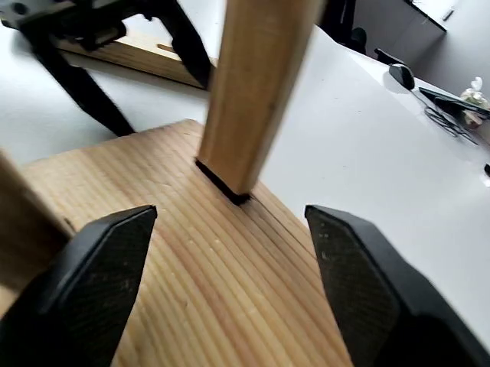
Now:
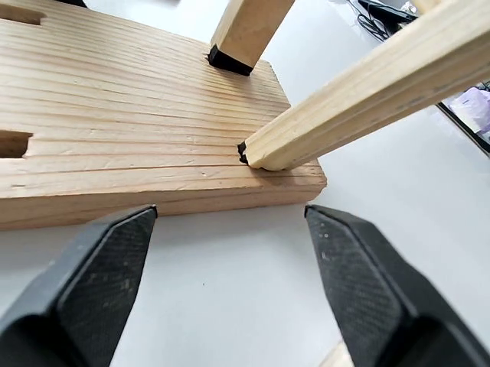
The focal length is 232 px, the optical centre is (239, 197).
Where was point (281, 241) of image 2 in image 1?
out of view
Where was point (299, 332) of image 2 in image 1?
out of view
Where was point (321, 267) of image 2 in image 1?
on the gripper
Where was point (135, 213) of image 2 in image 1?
on the gripper
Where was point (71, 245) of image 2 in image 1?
on the gripper
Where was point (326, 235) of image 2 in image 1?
on the gripper
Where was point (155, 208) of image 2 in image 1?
on the gripper
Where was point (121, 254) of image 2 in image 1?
on the gripper
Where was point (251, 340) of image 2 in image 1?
out of view
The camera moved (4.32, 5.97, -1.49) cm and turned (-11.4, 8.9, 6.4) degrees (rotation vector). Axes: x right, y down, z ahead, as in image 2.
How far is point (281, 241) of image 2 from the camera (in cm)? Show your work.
Same point in image 1: out of view, so can't triangulate
Depth ~ 15.4 cm
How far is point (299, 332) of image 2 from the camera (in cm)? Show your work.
Same point in image 1: out of view, so can't triangulate
Depth ~ 12.9 cm
